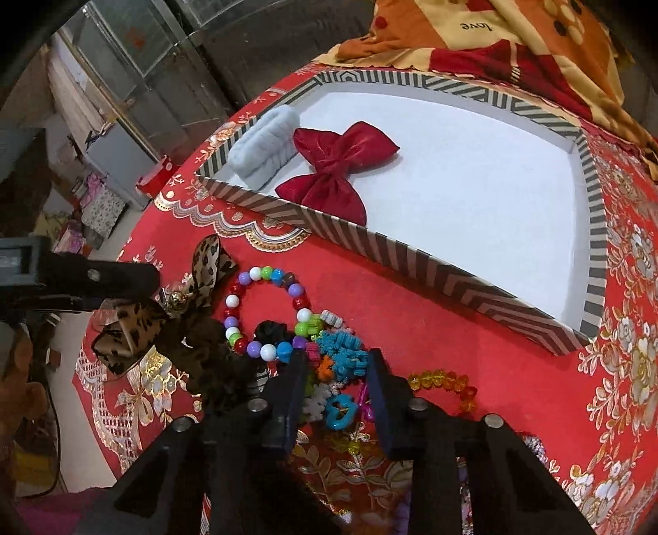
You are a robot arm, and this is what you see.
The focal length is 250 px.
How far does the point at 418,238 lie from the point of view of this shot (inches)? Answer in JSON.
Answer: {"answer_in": 6.0}
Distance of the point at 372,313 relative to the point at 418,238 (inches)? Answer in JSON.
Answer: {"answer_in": 2.3}
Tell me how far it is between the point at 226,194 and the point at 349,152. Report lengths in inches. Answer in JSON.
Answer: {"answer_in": 4.4}
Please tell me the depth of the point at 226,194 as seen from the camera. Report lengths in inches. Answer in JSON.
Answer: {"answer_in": 7.9}
